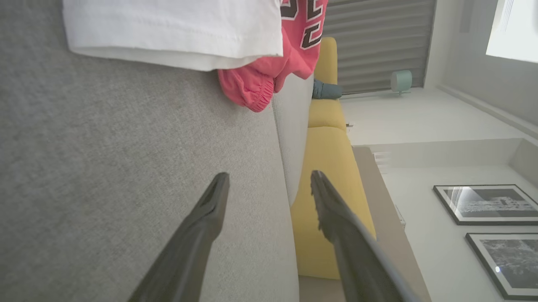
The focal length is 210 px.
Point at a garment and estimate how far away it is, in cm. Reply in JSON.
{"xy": [200, 35], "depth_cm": 11.7}
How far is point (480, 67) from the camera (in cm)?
242.4
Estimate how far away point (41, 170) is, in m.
0.08
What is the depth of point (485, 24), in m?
2.28
